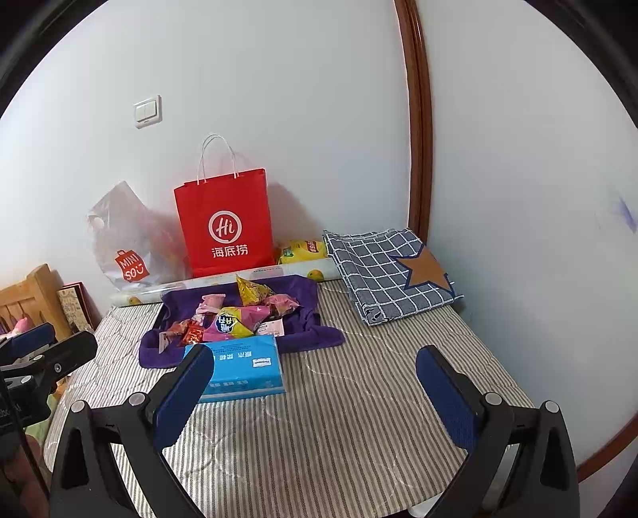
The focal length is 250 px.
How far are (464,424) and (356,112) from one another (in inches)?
29.39

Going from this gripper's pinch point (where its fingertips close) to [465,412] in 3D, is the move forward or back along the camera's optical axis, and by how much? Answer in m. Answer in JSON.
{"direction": "back", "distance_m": 0.067}

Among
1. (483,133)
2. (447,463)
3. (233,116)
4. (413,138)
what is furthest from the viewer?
(413,138)

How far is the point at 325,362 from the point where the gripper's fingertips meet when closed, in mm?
294

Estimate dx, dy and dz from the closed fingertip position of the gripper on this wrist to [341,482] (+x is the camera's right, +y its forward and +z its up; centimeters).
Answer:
(3.2, 9.1, -21.4)

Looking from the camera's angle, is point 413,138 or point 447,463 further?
point 413,138

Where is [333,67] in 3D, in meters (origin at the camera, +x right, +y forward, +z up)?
(0.054, 0.505, 0.595)

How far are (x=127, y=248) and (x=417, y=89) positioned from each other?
0.929 metres

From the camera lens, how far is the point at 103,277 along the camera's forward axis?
65.4 cm

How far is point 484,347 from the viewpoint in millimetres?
389

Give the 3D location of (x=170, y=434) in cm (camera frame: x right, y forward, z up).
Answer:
(-5.0, 6.2, -5.5)

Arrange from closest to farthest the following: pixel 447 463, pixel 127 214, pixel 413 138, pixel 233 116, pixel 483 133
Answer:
pixel 447 463
pixel 483 133
pixel 127 214
pixel 233 116
pixel 413 138

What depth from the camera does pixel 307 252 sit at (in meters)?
0.673

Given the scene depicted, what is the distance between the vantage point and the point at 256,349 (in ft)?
1.154

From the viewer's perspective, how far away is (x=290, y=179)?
657mm

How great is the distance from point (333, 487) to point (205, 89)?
875 millimetres

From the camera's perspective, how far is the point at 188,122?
0.515 m

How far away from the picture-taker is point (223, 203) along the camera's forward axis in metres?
0.533

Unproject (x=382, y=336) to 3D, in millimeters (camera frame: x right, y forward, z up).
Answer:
(129, 446, -113)

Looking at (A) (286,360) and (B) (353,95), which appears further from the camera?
(B) (353,95)

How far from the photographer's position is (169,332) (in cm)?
38.9

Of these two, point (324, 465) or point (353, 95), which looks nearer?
point (324, 465)

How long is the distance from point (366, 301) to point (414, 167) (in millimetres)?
486

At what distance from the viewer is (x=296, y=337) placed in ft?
1.340

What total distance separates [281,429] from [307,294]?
295 millimetres

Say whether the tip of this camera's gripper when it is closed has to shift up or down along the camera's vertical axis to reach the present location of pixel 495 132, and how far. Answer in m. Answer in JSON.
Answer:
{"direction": "up", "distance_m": 0.351}

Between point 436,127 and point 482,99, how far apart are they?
21.2 centimetres
